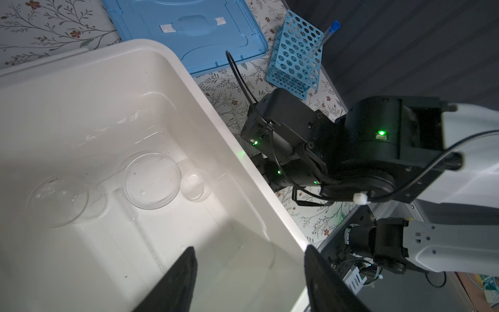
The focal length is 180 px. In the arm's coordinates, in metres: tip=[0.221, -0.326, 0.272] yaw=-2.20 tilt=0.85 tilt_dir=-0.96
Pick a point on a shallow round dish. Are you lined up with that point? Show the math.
Shallow round dish: pixel (151, 183)
Spot straight below the gripper: (199, 231)
Offset right in the image ≈ -0.088 m
Offset up in the image ≈ 0.075 m
Image right, in the arm's axes = (cos(yaw), sin(yaw)) = (cos(-2.20), sin(-2.20)) = (-0.589, -0.808)
Image up, in the arm's axes = (-sin(yaw), cos(yaw)) = (0.808, -0.589)
Move = offset right × image right + offset up × image up = -0.088 × (-0.589, -0.808) + 0.075 × (0.808, -0.589) = (0.112, 0.027) m
New position = tip + move = (0.221, -0.326) + (0.112, 0.027) = (0.333, -0.299) m
Length of the move = √(0.112² + 0.027²) = 0.115 m
Lined up (within 0.02 m)? 0.115 ≥ 0.02, so no
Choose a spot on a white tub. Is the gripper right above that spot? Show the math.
White tub: pixel (85, 106)
Spot straight below the gripper: (199, 231)
Offset right in the image ≈ -0.151 m
Offset up in the image ≈ 0.134 m
Image right, in the arm's axes = (cos(yaw), sin(yaw)) = (cos(-2.20), sin(-2.20)) = (-0.589, -0.808)
Image up, in the arm's axes = (-sin(yaw), cos(yaw)) = (0.808, -0.589)
Move = offset right × image right + offset up × image up = -0.151 × (-0.589, -0.808) + 0.134 × (0.808, -0.589) = (0.197, 0.043) m
New position = tip + move = (0.221, -0.326) + (0.197, 0.043) = (0.418, -0.283) m
Length of the move = √(0.197² + 0.043²) = 0.202 m
Lined up (within 0.02 m)? 0.202 ≥ 0.02, so no
